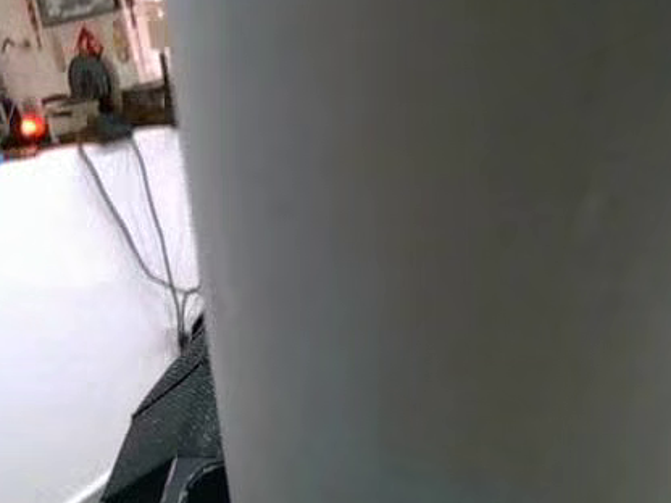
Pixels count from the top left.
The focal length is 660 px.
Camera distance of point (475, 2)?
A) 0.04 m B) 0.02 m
A) 0.04 m
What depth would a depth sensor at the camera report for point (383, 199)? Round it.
0.04 m
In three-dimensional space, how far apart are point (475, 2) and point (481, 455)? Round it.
0.04 m
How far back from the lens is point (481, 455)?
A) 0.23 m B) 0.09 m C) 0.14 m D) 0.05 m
D) 0.05 m
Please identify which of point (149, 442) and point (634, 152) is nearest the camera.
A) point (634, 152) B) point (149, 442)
A) point (634, 152)
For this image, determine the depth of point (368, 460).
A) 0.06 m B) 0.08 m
A) 0.06 m
